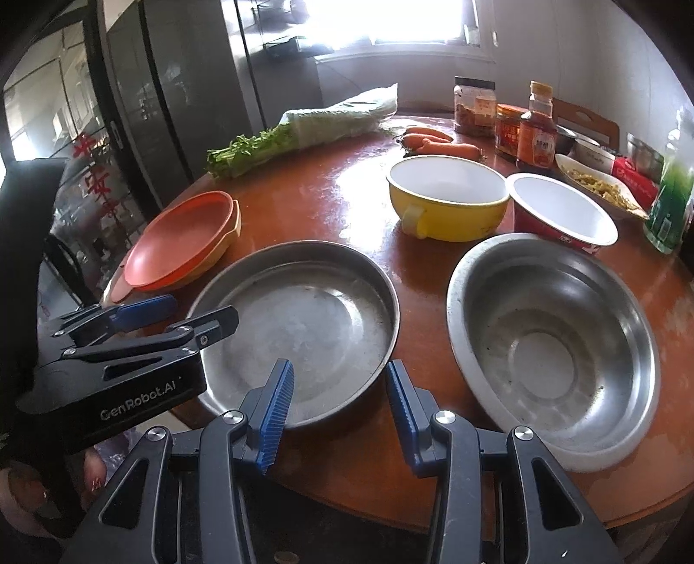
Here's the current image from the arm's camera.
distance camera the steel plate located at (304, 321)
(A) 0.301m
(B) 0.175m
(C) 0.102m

B

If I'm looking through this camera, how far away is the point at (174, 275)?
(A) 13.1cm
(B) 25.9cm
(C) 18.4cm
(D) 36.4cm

C

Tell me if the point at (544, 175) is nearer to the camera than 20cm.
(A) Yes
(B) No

B

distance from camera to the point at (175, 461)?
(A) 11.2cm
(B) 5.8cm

B

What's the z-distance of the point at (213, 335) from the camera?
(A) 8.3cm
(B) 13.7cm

B

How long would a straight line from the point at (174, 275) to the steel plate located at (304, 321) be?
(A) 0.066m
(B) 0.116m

B

